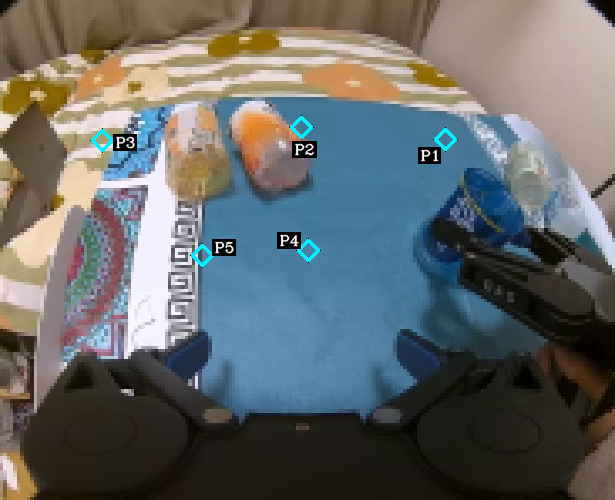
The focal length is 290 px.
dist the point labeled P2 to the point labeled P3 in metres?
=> 0.581 meters
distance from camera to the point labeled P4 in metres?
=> 0.241 meters
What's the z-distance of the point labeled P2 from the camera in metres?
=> 0.317 meters
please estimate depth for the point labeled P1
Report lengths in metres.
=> 0.343 meters
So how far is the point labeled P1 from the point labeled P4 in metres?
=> 0.281 meters
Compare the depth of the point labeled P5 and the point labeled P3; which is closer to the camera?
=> the point labeled P5
